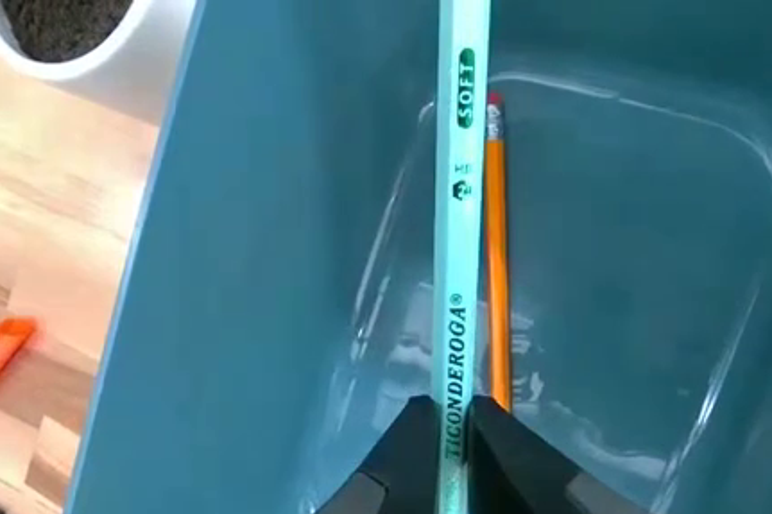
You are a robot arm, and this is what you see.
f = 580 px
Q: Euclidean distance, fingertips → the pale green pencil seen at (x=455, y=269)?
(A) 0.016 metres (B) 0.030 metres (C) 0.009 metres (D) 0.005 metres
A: B
